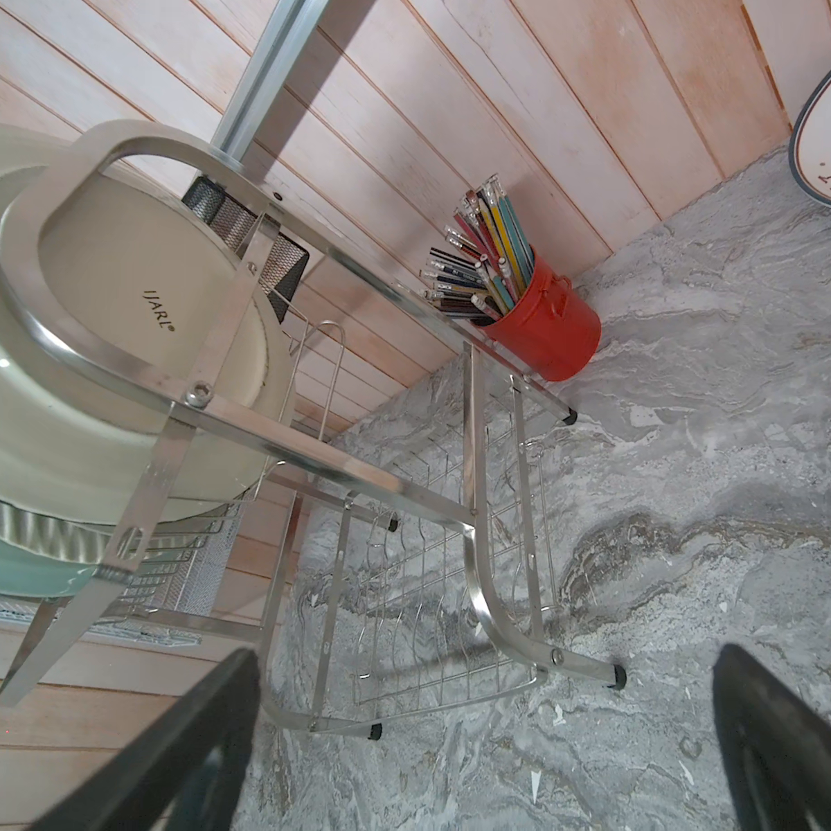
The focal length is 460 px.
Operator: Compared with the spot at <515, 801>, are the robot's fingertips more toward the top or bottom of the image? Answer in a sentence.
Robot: The robot's fingertips are nearer the top of the image than the spot at <515, 801>.
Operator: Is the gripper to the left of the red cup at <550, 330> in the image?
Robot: Yes.
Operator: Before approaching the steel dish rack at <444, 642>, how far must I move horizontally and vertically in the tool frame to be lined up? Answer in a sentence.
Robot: To center the steel dish rack at <444, 642> on the tool axis, the gripper moves 3.8 centimetres left and 34.4 centimetres down.
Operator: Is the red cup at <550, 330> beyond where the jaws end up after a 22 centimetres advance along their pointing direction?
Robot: Yes.
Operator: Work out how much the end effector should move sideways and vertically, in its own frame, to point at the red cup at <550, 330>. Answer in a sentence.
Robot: The in-plane displacement from the gripper axis to the red cup at <550, 330> amounts to 7.2 centimetres right and 5.9 centimetres down.
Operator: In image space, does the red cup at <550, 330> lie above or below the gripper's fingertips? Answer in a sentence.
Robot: The red cup at <550, 330> appears above the gripper's fingertips in the shot.
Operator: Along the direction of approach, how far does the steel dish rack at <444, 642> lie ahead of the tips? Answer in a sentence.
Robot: Ignoring sideways offset, the steel dish rack at <444, 642> is ahead of the fingertips along the gripper's axis by 27.6 centimetres.
